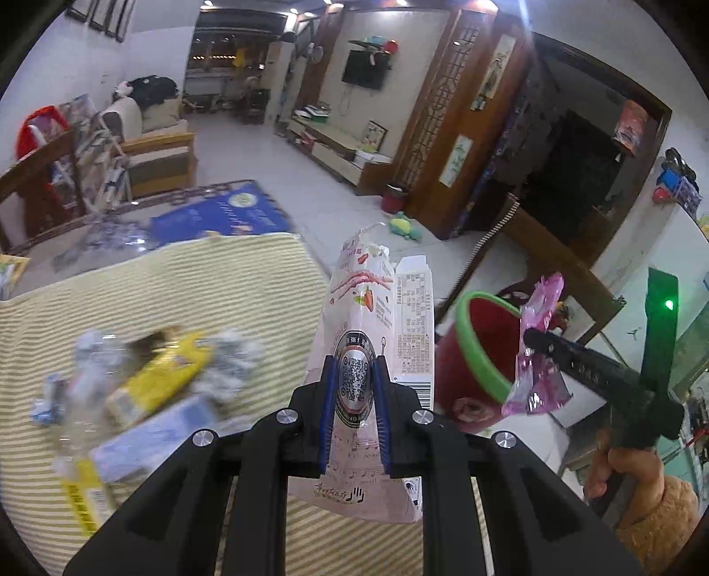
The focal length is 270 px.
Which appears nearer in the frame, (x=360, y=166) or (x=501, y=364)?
(x=501, y=364)

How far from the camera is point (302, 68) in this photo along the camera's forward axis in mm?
3107

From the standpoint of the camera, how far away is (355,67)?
2.345 m

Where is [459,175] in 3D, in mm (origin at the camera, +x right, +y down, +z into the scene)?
(889, -1044, 2027)

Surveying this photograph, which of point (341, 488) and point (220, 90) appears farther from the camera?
point (220, 90)

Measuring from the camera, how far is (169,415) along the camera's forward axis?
193 millimetres

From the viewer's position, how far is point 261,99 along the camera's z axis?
3.548 meters

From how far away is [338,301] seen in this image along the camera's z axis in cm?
15.8

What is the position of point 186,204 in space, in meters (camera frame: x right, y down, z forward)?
(-0.371, -0.209, 0.497)

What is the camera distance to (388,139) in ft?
8.131

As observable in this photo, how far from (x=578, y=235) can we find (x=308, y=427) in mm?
3219

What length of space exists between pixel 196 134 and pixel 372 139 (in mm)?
2614

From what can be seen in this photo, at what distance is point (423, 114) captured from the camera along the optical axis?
2.003 meters

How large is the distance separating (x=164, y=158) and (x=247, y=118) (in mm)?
3195

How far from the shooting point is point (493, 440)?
0.065 metres

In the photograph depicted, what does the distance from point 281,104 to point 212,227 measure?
4709 mm

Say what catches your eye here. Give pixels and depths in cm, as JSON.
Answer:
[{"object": "pink carton", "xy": [368, 318], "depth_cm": 14.2}]

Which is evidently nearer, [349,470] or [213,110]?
[349,470]
